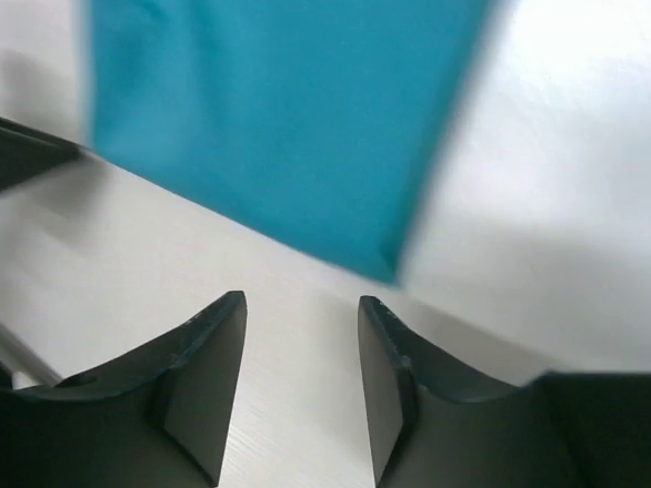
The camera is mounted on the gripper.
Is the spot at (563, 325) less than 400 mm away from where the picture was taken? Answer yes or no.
Yes
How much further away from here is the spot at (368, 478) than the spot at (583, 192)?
Roughly 68 mm
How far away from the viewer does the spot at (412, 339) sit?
Roughly 101 mm
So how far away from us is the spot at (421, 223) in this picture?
Roughly 178 mm
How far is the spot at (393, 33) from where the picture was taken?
Roughly 163 mm
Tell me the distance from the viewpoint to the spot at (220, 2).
Roughly 201 mm
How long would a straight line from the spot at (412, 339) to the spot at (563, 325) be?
Roughly 87 mm
